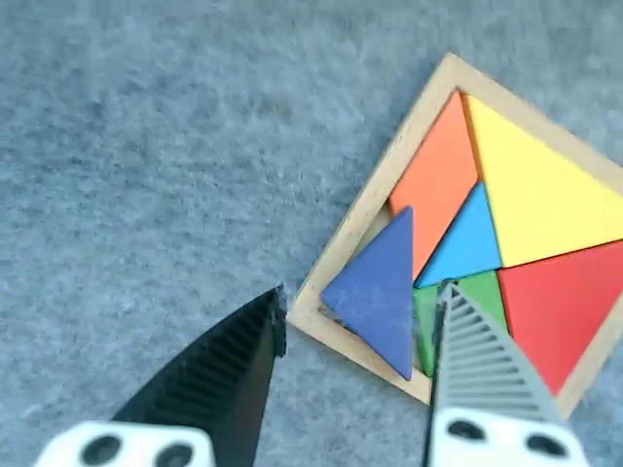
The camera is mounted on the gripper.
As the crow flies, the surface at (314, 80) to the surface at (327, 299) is 8.5cm.
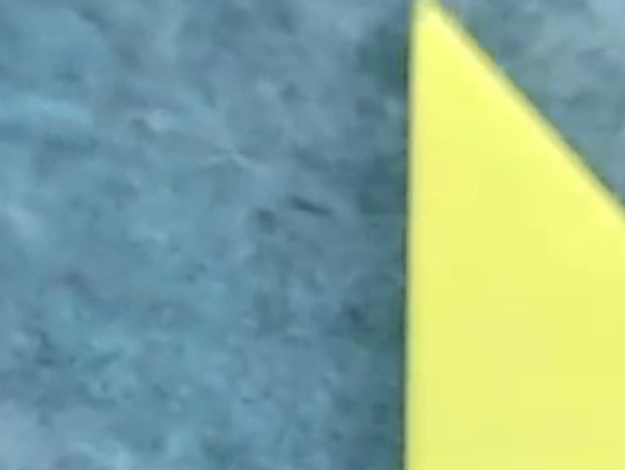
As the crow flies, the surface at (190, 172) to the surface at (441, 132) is 2.8cm.
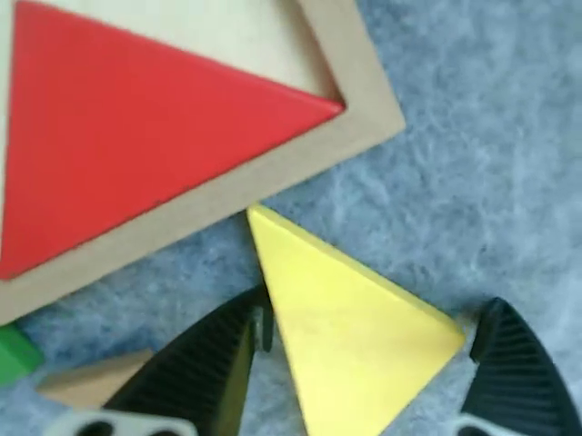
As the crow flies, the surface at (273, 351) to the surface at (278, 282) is 3.2cm.
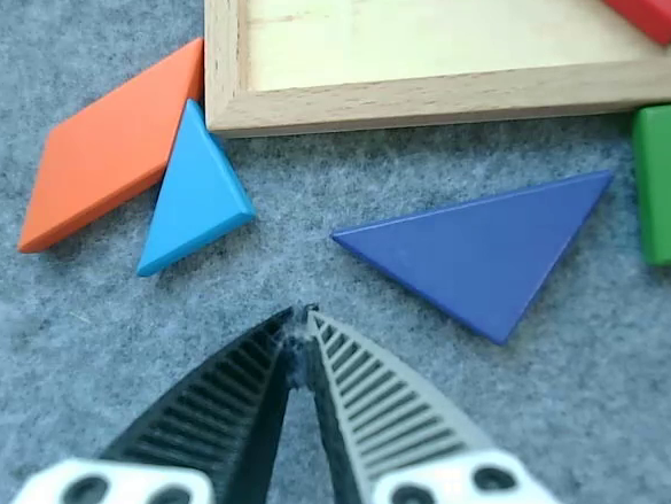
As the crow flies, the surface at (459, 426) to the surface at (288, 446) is 6.2cm.
